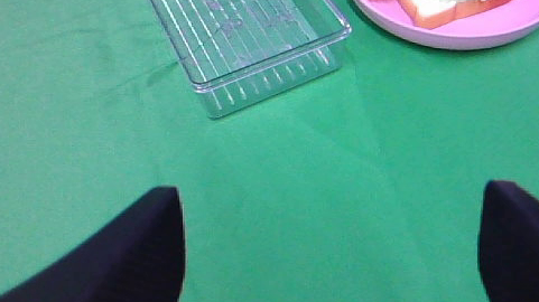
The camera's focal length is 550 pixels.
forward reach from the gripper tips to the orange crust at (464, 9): 38.6 cm
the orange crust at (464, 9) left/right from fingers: right: 12.8 cm
